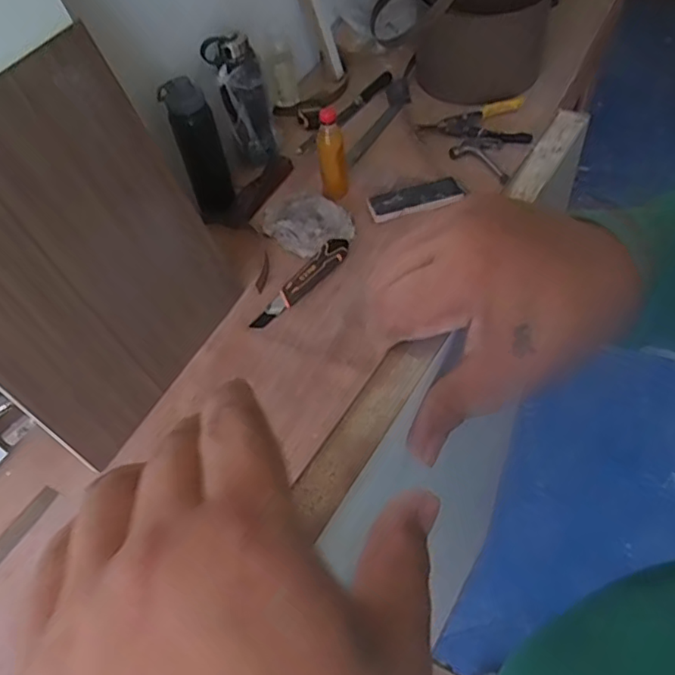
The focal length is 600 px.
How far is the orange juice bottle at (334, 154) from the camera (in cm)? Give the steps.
Edge pixels: (325, 107), (337, 201)
Actual size parallel to the image plane ≈ 18.1 cm
Apparent size = √((337 - 325)² + (201 - 107)²) = 95 px
Depth = focal length × actual size / apparent size = 600 × 18.1 / 95 = 114.3 cm
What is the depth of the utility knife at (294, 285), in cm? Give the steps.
Edge pixels: (257, 328), (346, 239)
Actual size parallel to the image plane ≈ 22.2 cm
Apparent size = √((346 - 257)² + (328 - 239)²) = 126 px
Depth = focal length × actual size / apparent size = 600 × 22.2 / 126 = 105.7 cm
